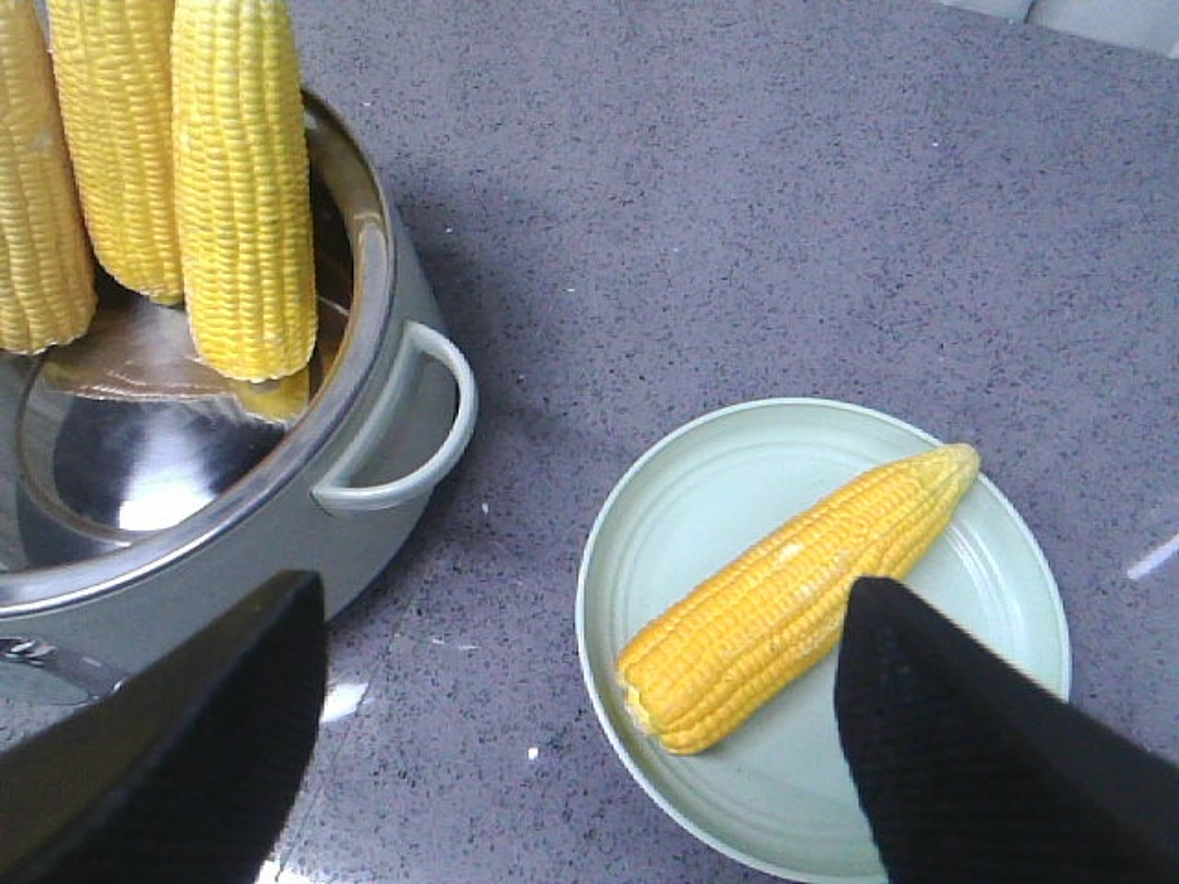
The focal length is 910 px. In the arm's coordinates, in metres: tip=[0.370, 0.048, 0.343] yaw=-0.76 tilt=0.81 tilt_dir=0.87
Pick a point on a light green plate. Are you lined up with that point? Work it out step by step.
Light green plate: at (767, 796)
Going straight down, the gripper lands at: (613, 779)
Offset right in the image ≈ 0.060 m
Offset up in the image ≈ -0.006 m
Image right, in the arm's axes = (cos(yaw), sin(yaw)) = (cos(-0.76), sin(-0.76)) = (0.725, -0.689)
Image up, in the arm's axes = (-sin(yaw), cos(yaw)) = (0.689, 0.725)
Move = offset right × image right + offset up × image up = 0.060 × (0.725, -0.689) + (-0.006) × (0.689, 0.725) = (0.039, -0.046) m
Goal = tip + move = (0.370, 0.048) + (0.039, -0.046) = (0.409, 0.002) m
Distance to move = √(0.039² + (-0.046)²) = 0.060 m
Lined up (within 0.02 m)? 0.060 ≥ 0.02, so no
